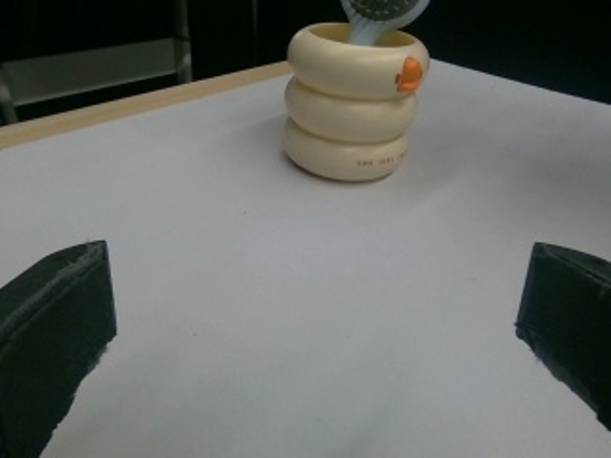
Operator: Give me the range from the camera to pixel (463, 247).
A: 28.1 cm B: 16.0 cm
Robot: A
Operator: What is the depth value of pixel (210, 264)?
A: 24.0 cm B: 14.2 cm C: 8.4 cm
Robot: A
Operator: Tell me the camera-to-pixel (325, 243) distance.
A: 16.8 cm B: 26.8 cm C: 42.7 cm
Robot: B
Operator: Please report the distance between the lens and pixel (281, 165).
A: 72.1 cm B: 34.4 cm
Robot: B
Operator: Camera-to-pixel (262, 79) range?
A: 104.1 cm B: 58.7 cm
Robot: B
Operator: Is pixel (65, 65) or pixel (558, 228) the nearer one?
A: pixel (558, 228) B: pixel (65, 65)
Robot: A
